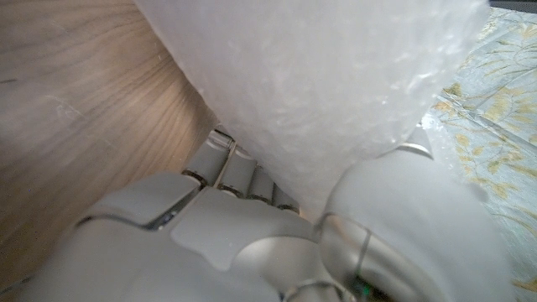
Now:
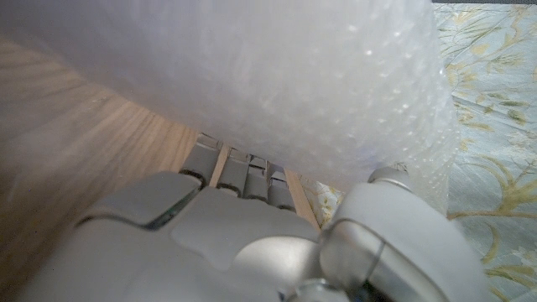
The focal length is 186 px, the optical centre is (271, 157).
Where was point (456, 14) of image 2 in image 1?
[525, 25]
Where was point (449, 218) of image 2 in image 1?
hidden
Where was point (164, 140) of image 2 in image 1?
[112, 142]
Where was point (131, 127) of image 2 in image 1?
[55, 125]
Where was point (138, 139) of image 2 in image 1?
[64, 143]
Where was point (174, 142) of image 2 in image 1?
[131, 144]
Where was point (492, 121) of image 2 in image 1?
out of view
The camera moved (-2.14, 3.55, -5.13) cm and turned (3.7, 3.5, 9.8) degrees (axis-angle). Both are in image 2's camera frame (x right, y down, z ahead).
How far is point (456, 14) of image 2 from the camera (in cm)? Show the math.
Match in image 1: (525, 25)
Lens distortion: small, but non-square pixels can throw off triangulation
Depth by eye ≈ 66.5 cm
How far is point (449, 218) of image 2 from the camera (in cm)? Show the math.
Match in image 1: hidden, so can't triangulate
Depth by eye ≈ 38.3 cm
